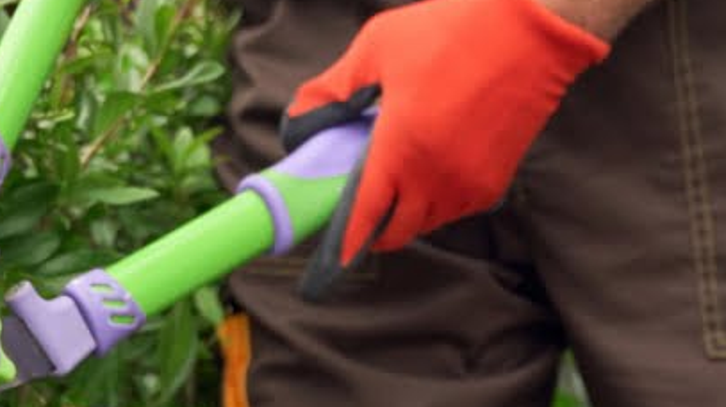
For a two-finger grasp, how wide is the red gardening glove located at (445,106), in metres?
0.102 m

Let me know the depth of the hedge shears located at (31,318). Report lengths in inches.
49.8 in

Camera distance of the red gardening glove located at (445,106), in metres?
1.320 m

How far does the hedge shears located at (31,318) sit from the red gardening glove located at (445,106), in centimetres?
22.3 cm

